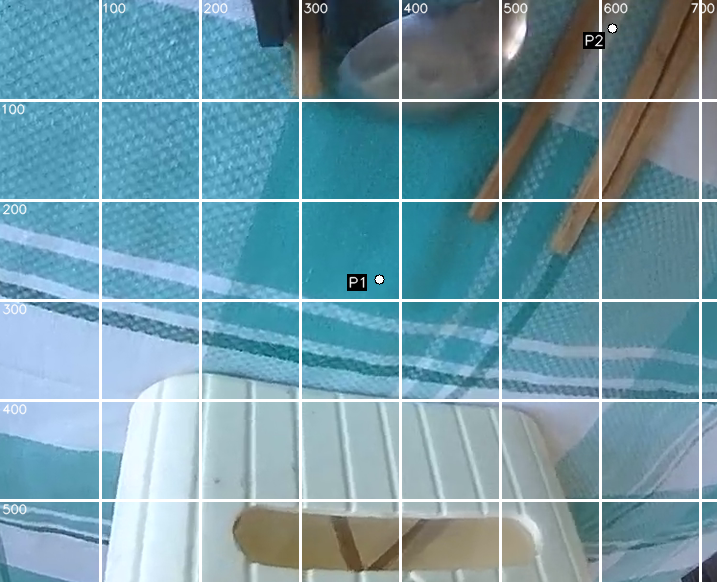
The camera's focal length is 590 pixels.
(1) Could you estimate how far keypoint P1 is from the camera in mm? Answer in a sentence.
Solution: The camera is separated from keypoint P1 by 170 millimeters.
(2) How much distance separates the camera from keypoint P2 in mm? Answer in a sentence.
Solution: Keypoint P2 appears at a camera distance of 129 millimeters.
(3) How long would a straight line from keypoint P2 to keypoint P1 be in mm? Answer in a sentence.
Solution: The estimated distance from keypoint P1 to keypoint P2 is 94 millimeters.
